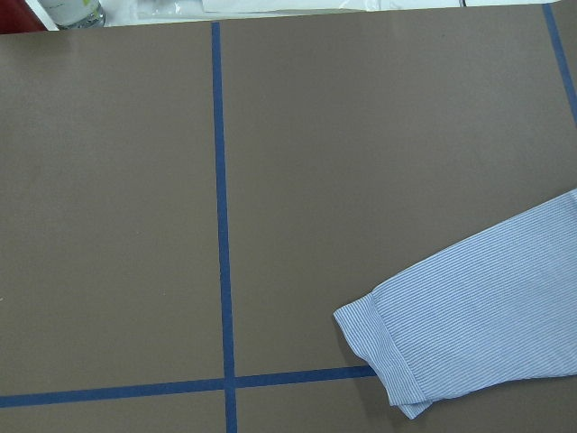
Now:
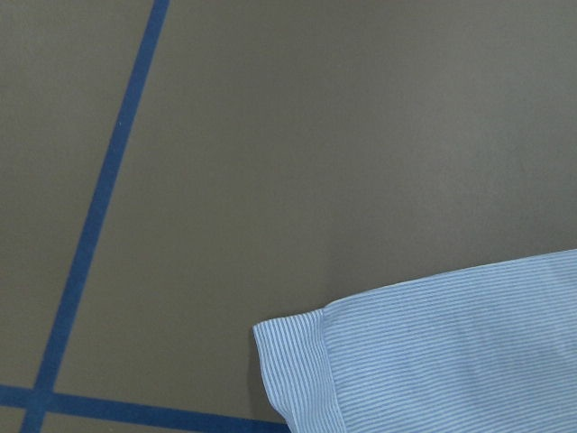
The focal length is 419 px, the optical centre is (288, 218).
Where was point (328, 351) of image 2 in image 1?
[381, 316]
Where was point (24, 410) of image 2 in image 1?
[224, 390]
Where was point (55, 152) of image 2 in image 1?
[192, 244]
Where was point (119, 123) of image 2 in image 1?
[221, 216]
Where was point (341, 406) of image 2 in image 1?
[398, 347]
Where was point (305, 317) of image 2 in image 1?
[361, 300]
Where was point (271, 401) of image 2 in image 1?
[356, 353]
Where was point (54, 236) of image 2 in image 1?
[207, 292]
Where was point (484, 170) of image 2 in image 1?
[454, 175]
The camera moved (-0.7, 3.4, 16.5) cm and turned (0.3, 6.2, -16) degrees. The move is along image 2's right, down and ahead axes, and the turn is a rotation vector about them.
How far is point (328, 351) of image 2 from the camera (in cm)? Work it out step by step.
In image 1: (381, 316)
Lens distortion: small
Without the rotation = (381, 316) rotated by (-0.3, -6.2, 16) degrees = (305, 332)
Parallax in x = 305 − 328 = -23 px
Pixels from centre = 305 − 288 = 17 px
Depth = (focal length × move right − pixels from centre × move ahead) / parallax = (419 × (-0.7) − 17 × 16.5) / (-23) = (-293.3 − 280.5) / (-23) = -573.8 / (-23) = 24.9 cm
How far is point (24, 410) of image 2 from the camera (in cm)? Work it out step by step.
In image 1: (224, 390)
Lens distortion: small
Without the rotation = (224, 390) rotated by (-0.3, -6.2, 16) degrees = (130, 366)
Parallax in x = 130 − 24 = 106 px
Pixels from centre = 130 − 288 = -158 px
Depth = (focal length × move right − pixels from centre × move ahead) / parallax = (419 × (-0.7) − (-158) × 16.5) / 106 = (-293.3 − (-2607)) / 106 = 2313.7 / 106 = 21.8 cm
